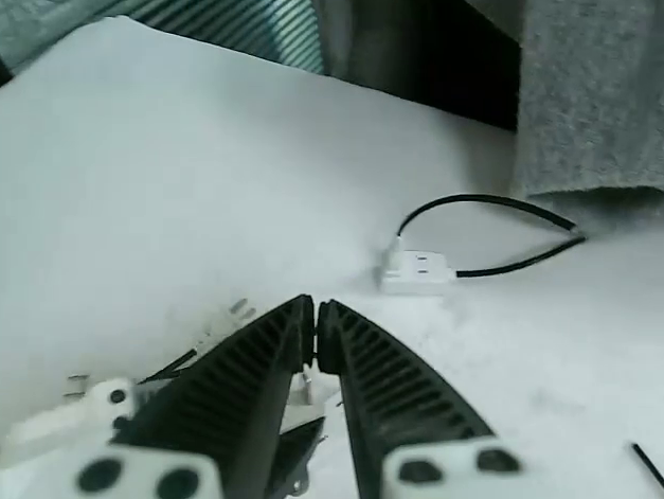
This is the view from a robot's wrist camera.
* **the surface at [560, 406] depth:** 12 inches.
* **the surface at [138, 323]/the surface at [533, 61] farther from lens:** The surface at [138, 323].
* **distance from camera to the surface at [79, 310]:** 16 inches.
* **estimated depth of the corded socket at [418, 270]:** 15 inches.
